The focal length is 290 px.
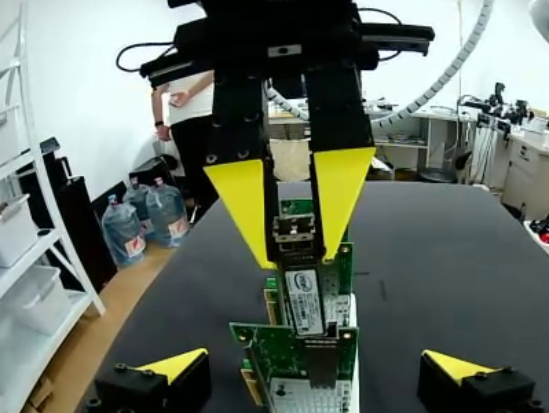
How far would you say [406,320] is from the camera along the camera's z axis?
29.7cm

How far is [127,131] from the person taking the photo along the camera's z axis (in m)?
2.333

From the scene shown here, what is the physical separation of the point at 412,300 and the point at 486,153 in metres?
2.463

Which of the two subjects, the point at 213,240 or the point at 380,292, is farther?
the point at 213,240

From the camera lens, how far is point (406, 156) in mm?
2717

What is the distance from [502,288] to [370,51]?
37.7 centimetres

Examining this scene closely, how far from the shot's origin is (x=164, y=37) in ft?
8.639

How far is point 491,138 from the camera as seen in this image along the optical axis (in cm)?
190.2

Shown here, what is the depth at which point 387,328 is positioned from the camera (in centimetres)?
29.2

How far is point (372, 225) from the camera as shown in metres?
0.512

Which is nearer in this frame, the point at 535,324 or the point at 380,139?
the point at 535,324

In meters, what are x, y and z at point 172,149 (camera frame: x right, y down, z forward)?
(-0.822, -0.473, 2.209)

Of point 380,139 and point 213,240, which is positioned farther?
point 380,139

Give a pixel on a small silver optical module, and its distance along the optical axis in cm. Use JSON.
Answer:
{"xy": [293, 233], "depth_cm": 11.5}

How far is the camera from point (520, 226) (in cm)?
44.4

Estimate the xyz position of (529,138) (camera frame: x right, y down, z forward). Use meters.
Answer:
(1.735, -0.572, 1.410)

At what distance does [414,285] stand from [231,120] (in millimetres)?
334
